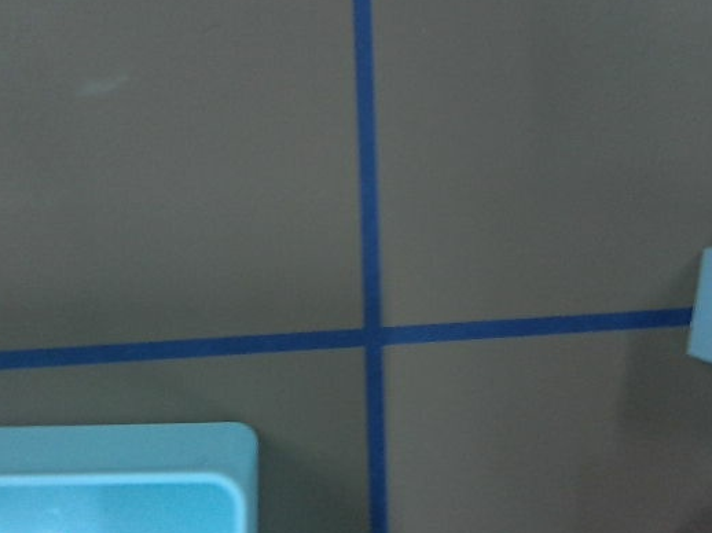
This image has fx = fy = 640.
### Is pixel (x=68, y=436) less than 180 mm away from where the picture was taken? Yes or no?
no

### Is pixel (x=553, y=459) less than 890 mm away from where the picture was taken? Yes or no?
yes

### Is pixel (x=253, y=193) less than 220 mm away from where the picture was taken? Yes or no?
no

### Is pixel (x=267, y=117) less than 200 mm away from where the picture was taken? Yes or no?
no

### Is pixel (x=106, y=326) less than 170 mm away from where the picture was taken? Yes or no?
no

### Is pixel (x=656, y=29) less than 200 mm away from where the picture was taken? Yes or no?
no

